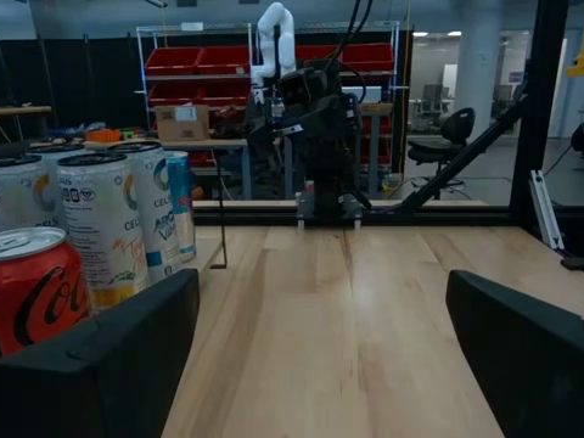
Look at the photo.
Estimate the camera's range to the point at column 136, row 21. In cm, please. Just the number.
438.3
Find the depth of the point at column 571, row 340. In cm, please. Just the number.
6.9
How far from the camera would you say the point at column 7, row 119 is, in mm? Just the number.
3602
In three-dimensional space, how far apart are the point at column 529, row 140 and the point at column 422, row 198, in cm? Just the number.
21.0
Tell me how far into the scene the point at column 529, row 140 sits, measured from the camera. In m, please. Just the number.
0.696
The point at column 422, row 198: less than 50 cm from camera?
no
